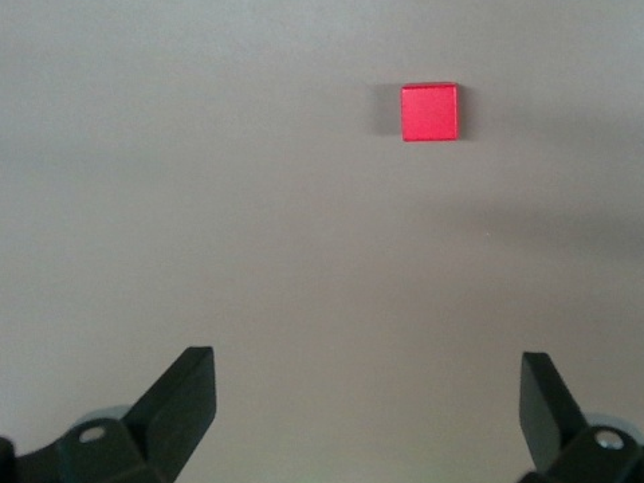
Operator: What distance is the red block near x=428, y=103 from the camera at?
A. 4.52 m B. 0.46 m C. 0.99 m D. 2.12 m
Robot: B
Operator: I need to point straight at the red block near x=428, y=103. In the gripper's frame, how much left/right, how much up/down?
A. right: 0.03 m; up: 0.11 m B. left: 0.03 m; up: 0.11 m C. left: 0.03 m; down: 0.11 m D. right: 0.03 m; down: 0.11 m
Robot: A
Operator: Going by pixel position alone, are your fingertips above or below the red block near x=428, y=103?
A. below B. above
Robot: A
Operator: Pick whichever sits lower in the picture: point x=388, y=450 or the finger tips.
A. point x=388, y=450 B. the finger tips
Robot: A
